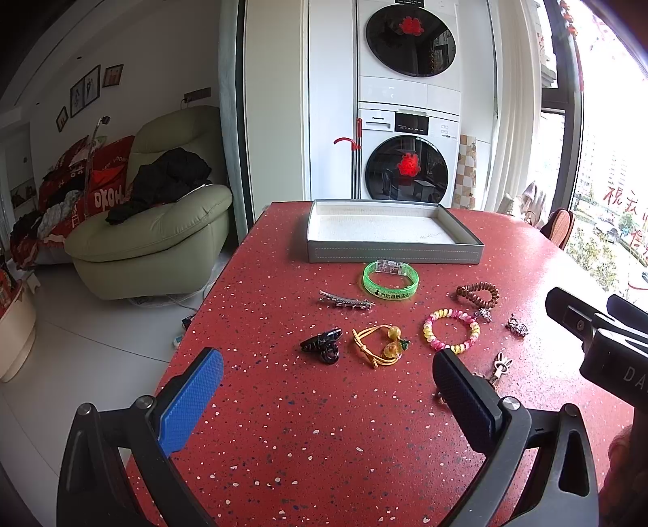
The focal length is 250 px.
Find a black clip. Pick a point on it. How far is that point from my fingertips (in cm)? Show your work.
Where the fingertips would meet: pixel (326, 342), depth ≈ 13.1 cm
Black clip: pixel (322, 344), depth ≈ 22.4 cm
Forward = object depth - fingertip depth = 22.4 - 13.1 = 9.3 cm
Right of the fingertips ≈ -0.3 cm
Down from the fingertips ≈ 2.7 cm
Total distance = sqrt(forward^2 + right^2 + down^2) = sqrt(9.3^2 + (-0.3)^2 + 2.7^2) = 9.7 cm
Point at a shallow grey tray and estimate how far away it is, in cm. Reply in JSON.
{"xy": [345, 229], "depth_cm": 46.8}
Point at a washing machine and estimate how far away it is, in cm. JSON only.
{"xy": [388, 72], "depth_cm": 95.2}
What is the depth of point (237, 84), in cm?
81.5
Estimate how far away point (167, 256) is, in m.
0.879
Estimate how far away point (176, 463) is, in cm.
13.0
